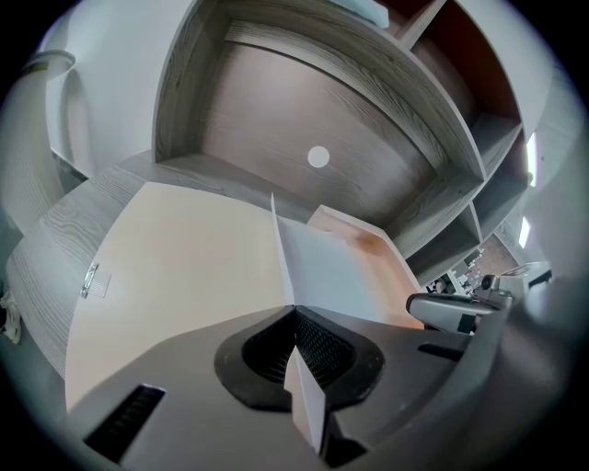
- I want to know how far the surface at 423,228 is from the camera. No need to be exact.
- About 28 cm
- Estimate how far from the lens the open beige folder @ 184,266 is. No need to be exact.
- About 12 cm
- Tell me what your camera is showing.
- A fisheye view past a dark gripper shows a large beige panel and a white, sheet-like piece on a grey desk, with shelving behind them.
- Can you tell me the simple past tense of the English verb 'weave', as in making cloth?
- Wove
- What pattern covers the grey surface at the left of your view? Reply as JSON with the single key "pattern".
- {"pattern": "wood grain"}
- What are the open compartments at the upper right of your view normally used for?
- Storing or displaying things
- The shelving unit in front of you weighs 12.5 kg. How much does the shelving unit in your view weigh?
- 12.5 kg
